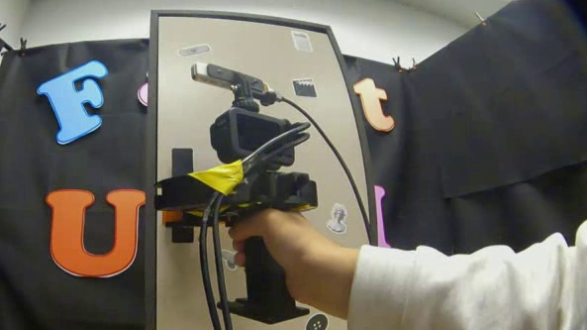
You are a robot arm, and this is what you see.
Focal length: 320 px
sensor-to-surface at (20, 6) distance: 110.5 cm
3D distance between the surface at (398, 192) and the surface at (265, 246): 102.2 cm
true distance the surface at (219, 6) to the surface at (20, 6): 114.9 cm
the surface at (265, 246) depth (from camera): 28.6 cm
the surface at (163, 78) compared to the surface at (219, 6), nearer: the surface at (163, 78)
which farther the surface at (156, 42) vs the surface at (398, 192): the surface at (398, 192)
